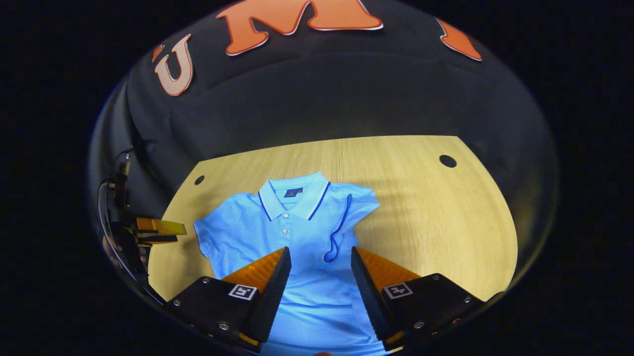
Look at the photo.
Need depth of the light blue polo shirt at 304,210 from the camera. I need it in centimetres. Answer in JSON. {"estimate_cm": 30}
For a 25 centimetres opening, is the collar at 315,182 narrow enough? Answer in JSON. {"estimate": true}
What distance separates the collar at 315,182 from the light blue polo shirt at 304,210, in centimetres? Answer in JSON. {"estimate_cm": 8}
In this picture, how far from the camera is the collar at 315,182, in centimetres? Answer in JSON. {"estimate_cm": 33}
